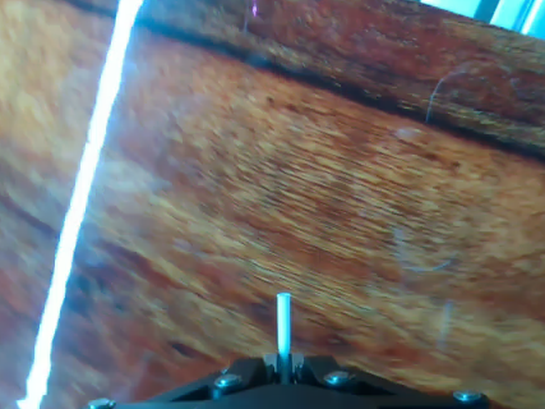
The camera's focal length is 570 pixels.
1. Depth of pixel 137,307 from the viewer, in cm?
It's 43 cm away.
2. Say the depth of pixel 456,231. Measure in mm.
About 343 mm from the camera.
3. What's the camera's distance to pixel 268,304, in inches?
Depth: 15 in.
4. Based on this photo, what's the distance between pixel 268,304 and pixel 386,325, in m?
That's roughly 0.08 m.
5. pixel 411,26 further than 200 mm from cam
Yes.
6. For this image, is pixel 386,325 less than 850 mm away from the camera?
Yes.
